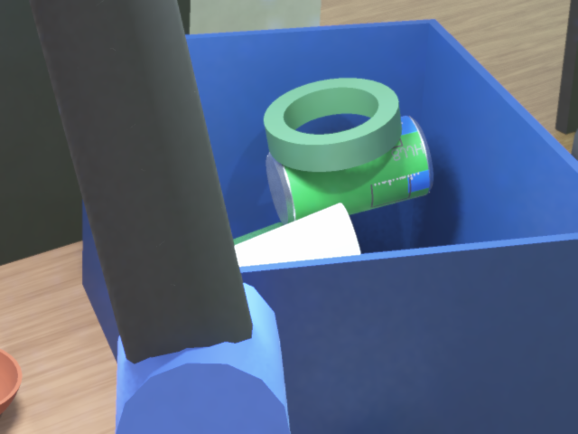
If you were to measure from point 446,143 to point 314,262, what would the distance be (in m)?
0.407

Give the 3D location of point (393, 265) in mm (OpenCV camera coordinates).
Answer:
(67, 31, 1288)

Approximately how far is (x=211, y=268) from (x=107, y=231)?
0.204 feet

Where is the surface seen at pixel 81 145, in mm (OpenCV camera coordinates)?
(-113, -39, 1085)

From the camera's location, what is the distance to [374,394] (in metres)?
1.330

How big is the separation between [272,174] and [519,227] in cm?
20.6

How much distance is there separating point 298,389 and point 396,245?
46.3cm

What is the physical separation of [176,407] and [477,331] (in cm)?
27.8

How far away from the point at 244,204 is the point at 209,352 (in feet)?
1.867

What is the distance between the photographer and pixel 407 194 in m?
1.595

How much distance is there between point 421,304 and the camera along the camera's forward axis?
1.308m

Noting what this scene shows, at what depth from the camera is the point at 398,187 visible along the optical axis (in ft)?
5.198

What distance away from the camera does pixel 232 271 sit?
3.734 ft

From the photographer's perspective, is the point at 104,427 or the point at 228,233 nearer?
the point at 228,233

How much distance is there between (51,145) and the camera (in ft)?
6.560

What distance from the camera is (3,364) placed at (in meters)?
1.516

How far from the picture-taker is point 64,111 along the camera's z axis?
3.557 feet

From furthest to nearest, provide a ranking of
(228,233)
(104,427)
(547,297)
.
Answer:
1. (104,427)
2. (547,297)
3. (228,233)

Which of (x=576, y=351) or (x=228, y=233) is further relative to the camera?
(x=576, y=351)

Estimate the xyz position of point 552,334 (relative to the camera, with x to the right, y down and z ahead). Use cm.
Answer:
(17.8, 8.0, 135.2)

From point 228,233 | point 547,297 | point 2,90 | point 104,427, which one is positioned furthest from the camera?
point 2,90

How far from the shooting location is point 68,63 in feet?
3.474

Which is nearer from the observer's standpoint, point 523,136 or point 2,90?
point 523,136
